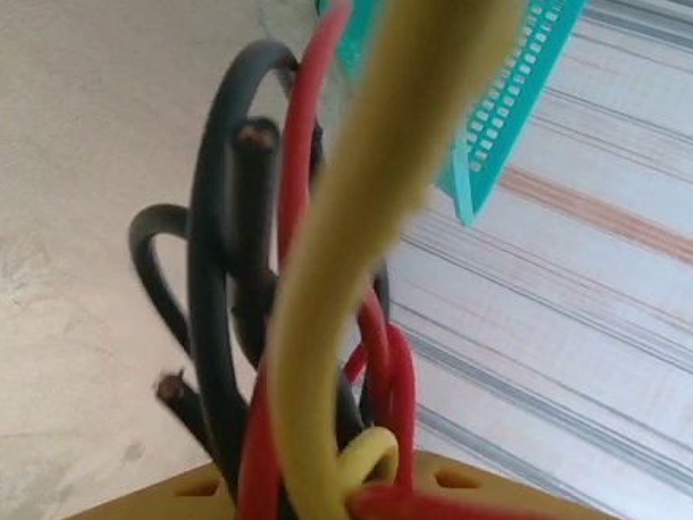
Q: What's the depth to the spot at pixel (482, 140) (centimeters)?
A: Roughly 52.2 cm
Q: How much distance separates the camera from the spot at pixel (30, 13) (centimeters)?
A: Roughly 19.0 cm
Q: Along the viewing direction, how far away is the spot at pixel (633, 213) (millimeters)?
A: Roughly 713 mm
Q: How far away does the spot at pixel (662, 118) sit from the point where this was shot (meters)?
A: Roughly 0.718 m
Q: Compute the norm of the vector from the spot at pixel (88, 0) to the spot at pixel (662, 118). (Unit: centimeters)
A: Roughly 68.5 cm
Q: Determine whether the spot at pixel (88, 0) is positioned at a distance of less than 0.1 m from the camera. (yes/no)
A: No
